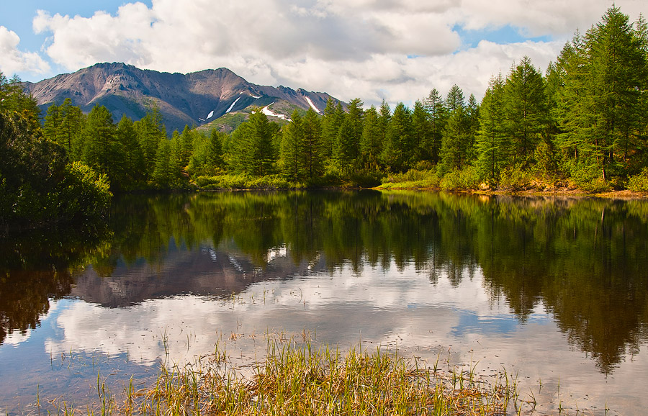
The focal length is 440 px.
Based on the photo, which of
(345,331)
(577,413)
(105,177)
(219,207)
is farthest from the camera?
(219,207)

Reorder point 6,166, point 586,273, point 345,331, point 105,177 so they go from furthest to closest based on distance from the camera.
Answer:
1. point 105,177
2. point 6,166
3. point 586,273
4. point 345,331

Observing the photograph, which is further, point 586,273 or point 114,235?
point 114,235

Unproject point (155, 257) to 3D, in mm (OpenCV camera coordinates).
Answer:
(-8576, 2516, 22281)

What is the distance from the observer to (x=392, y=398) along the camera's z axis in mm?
7242

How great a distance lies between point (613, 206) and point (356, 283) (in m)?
36.9

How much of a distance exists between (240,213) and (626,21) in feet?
173

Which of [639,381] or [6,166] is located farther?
[6,166]

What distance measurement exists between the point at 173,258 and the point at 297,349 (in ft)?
44.5

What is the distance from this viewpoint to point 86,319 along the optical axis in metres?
12.7

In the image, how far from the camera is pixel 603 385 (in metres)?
8.27

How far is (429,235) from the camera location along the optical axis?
92.5 ft

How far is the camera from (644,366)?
903 centimetres

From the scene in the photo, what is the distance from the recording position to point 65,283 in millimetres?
17000

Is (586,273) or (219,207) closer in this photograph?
(586,273)

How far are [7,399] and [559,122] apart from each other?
239ft

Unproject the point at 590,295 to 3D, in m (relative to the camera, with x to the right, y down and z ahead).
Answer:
(8.71, 2.86, 14.27)

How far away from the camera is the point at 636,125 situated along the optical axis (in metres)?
53.2

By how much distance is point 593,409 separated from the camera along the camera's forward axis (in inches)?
290

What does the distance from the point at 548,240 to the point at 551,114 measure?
51.3 m

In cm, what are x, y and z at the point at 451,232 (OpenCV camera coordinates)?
(859, 163, 2953)

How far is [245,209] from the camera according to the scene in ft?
161

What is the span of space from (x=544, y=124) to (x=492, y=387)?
71.1 metres
